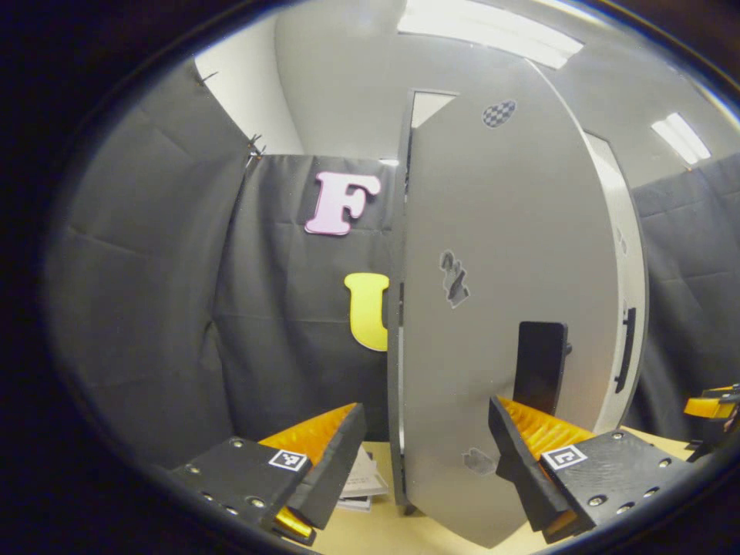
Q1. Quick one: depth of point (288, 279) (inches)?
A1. 36.6 in

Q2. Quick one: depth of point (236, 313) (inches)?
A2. 34.2 in

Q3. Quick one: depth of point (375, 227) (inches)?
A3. 39.7 in

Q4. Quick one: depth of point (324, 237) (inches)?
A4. 38.8 in

